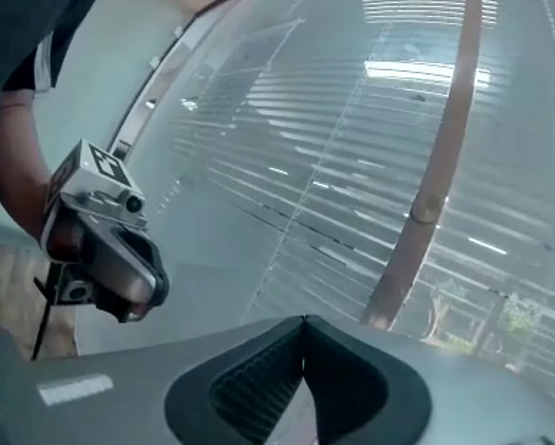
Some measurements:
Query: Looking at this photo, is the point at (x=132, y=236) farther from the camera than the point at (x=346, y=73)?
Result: no
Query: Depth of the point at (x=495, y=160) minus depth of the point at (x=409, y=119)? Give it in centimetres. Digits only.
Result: -8.7
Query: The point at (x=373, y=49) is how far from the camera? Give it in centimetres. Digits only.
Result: 32.6
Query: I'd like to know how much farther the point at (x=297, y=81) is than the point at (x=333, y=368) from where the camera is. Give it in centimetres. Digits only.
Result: 34.3
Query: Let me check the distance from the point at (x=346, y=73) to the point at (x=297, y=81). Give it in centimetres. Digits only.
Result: 11.8
